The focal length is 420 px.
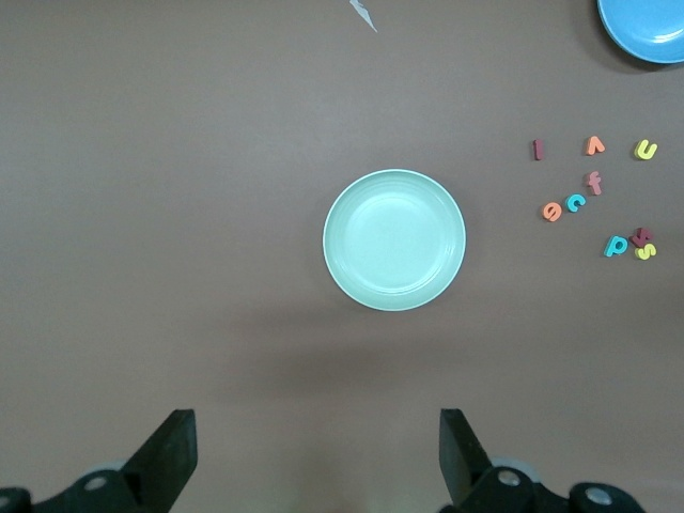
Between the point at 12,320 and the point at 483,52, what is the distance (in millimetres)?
783

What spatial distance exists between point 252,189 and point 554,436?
0.593 m

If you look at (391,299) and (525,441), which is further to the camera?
(525,441)

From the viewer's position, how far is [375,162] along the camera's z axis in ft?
1.908

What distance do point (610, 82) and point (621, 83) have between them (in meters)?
0.015

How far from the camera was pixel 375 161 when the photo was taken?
58.2 cm

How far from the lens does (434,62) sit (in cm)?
56.2

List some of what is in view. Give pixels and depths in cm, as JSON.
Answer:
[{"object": "green plate", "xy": [393, 239], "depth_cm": 59.0}]

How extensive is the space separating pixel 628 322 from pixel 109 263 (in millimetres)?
774

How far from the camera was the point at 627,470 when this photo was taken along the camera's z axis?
647mm

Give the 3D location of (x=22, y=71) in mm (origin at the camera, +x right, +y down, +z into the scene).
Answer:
(-441, -260, 563)

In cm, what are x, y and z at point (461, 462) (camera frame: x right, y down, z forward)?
(3.4, 5.9, 12.1)

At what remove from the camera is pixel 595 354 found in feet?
2.037

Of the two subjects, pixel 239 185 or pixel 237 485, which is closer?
pixel 239 185

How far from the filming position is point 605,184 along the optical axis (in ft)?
1.921

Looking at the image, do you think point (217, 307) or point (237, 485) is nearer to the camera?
point (217, 307)

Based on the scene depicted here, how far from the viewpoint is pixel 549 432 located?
63.8 centimetres

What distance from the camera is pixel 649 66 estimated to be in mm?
563
